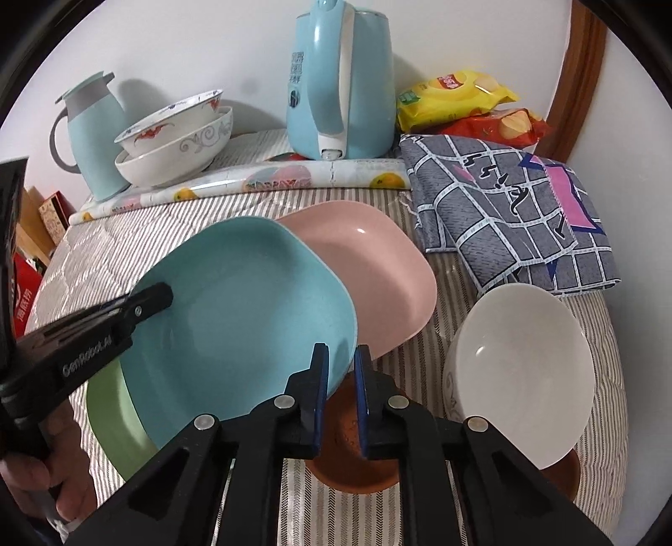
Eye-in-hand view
(1) Please tell me whether pixel x=460, y=353 or pixel x=200, y=132 is farther from the camera. Answer in a sentence.
Solution: Pixel x=200, y=132, it's more distant.
(2) Which is nearest the camera out of pixel x=491, y=113 and pixel x=420, y=431? Answer in a sentence.
Solution: Pixel x=420, y=431 is closer to the camera.
(3) Hey, which is nearer the camera, pixel x=420, y=300 or pixel x=427, y=230? Answer in a sentence.
Solution: That would be pixel x=420, y=300.
(4) What is the Euclidean distance between pixel x=427, y=230 and pixel x=420, y=431? I need it in centimeters. No need to be exact. Tell me briefly.
Solution: Around 19 cm.
(5) Give the depth of pixel x=282, y=323 relative to the camera. I need it in centimeters. No need to be exact. Answer in a sentence.
Solution: Its depth is about 15 cm.
(6) Report the point-to-point distance between pixel x=491, y=113 and pixel x=282, y=323. I need it in centimeters. No need to be exact. Tell me briefly.
Solution: Somewhere around 35 cm.
(7) Please give distance of pixel x=420, y=300 from pixel x=460, y=353. I need it in centimeters. No need to be exact. Tell me briefly.
Solution: About 7 cm, straight-line.
